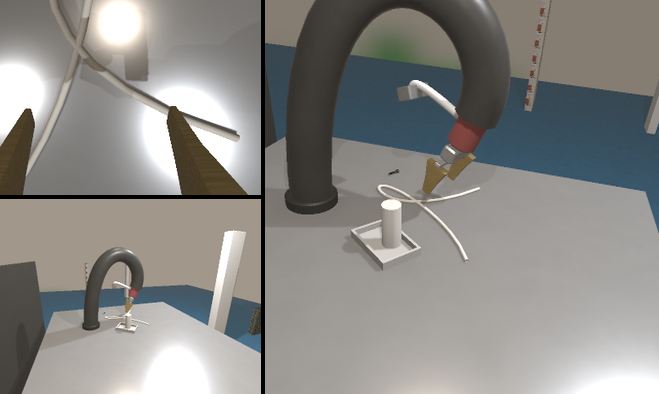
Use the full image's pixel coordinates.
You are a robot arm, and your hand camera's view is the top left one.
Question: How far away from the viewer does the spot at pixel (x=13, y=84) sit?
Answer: roughly 189mm

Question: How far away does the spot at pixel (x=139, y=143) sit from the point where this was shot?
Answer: roughly 210mm

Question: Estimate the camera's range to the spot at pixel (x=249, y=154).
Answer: roughly 217mm

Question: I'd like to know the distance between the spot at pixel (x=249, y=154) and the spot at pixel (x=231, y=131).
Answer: roughly 26mm

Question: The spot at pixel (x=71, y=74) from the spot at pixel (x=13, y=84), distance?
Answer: roughly 49mm

